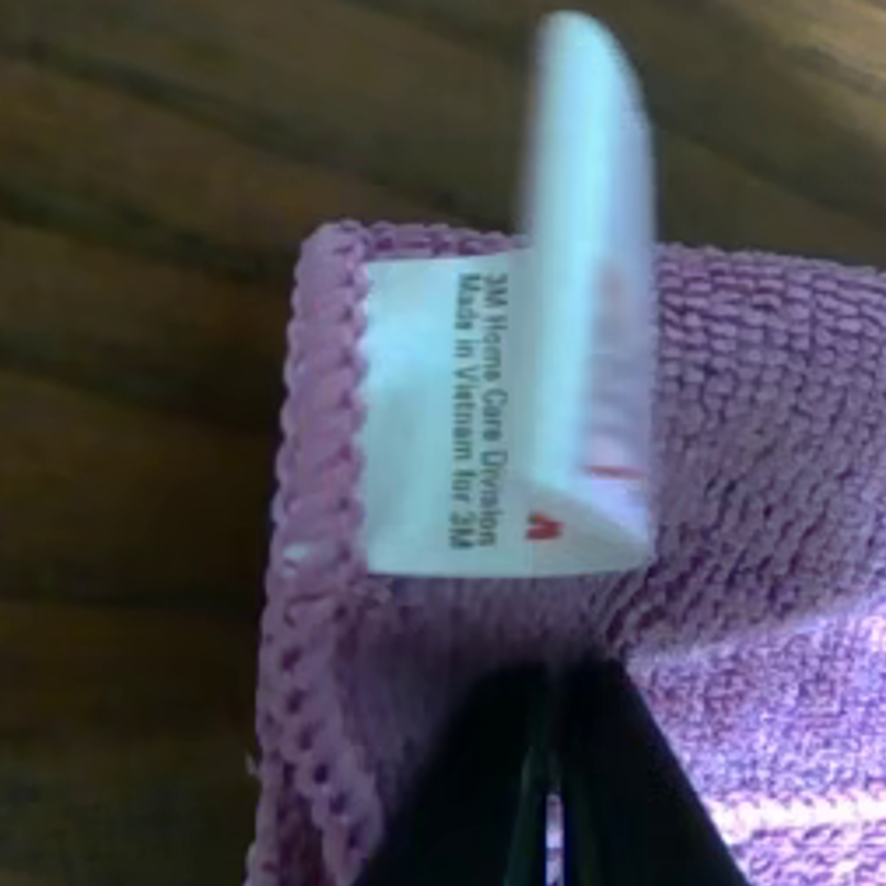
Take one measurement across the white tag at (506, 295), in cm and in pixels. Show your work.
Real size ~ 2.3 cm
Edges: (369, 295), (653, 295)
Apparent size = 653 - 369 = 284 px
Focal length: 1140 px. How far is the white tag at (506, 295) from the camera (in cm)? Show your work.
Distance from the camera = focal length * real size / apparent size = 1140 * 2.3 / 284 = 9.2 cm
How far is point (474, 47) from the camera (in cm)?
9.1
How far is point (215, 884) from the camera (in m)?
0.088
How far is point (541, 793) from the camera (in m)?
0.074
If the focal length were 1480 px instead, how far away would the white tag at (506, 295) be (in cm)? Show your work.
Distance from the camera = focal length * real size / apparent size = 1480 * 2.3 / 284 = 12.0 cm
